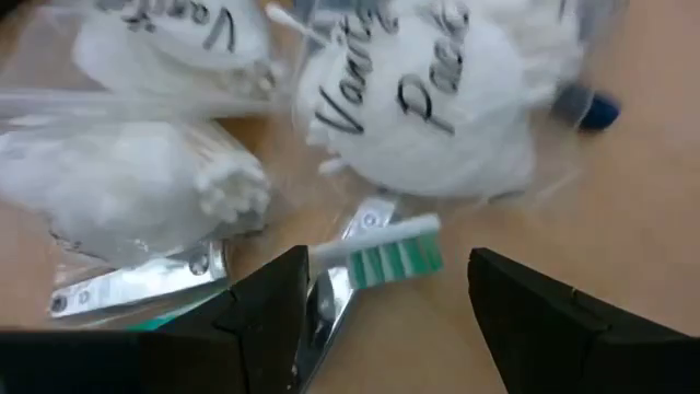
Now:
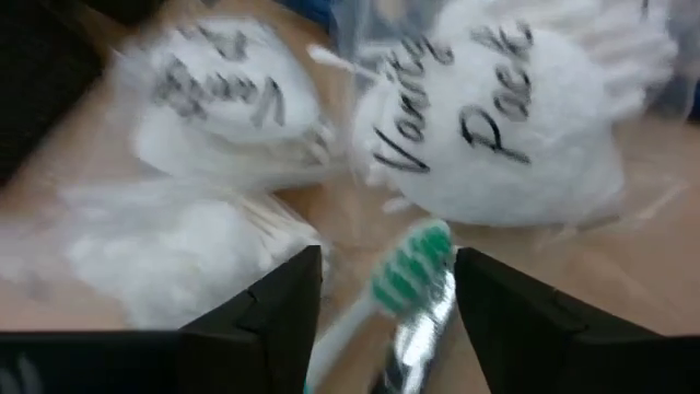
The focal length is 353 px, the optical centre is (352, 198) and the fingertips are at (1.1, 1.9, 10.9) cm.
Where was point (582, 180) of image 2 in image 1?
[498, 157]
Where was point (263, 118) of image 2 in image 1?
[213, 43]
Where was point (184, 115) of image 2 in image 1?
[130, 22]
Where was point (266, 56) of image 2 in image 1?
out of view
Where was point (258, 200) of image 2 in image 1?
[200, 127]
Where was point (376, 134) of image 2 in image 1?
[320, 94]
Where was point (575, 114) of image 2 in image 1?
[497, 95]
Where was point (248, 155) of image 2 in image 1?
[194, 78]
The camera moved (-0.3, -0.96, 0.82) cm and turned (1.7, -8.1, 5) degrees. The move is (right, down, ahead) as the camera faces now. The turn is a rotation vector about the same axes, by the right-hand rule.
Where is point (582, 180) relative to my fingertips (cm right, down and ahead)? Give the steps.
Same point in image 1: (498, 157)
Lens distortion: small
Corrected for the turn = (498, 157) rotated by (-1.7, 8.1, -5) degrees = (556, 149)
Shift in y = 149 - 180 = -31 px
Pixels from centre = 149 - 198 = -49 px
Depth = (focal length × move down - pixels from centre × move ahead) / shift = (353 × (-0.96) - (-49) × 0.82) / (-31) = (-338.88 - (-40.18)) / (-31) = -298.7 / (-31) = 9.6 cm
Right of the camera = (x - centre x) × depth / focal length = (582 - 352) × 9.6 / 353 = 6.3 cm
Down from the camera = (y - centre y) × depth / focal length = (180 - 198) × 9.6 / 353 = -0.5 cm
Offset = (right, down, depth) - fingertips = (6.3, -0.5, 9.6) - (1.1, 1.9, 10.9) = (5.2, -2.4, -1.3) cm
Between the fingers? no
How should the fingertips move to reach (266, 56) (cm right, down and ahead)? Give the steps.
Same point in image 1: out of view, so can't triangulate
Depth ≈ 13.0 cm
Right of the camera = (x - centre x) × depth / focal length = (266 - 352) × 13.0 / 353 = -3.2 cm
Down from the camera = (y - centre y) × depth / focal length = (56 - 198) × 13.0 / 353 = -5.2 cm
Offset = (right, down, depth) - fingertips = (-3.2, -5.2, 13.0) - (1.1, 1.9, 10.9) = (-4.3, -7.1, 2.1) cm
Between the fingers? no
